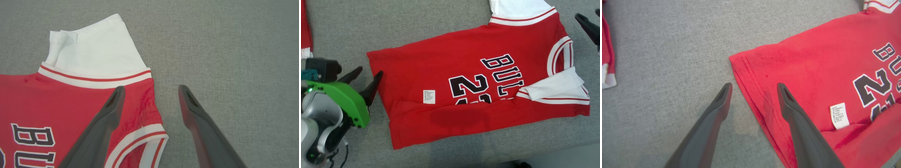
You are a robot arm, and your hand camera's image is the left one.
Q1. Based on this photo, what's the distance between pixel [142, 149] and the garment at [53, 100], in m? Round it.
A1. Roughly 0.14 m.

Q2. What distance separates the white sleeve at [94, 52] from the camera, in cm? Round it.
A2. Roughly 20 cm.

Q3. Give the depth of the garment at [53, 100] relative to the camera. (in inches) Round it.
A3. Roughly 7 in.

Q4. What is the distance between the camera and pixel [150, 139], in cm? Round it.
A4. Roughly 17 cm.

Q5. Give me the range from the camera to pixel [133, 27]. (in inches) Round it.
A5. Roughly 9 in.

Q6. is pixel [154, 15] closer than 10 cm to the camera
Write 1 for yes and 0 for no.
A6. 0

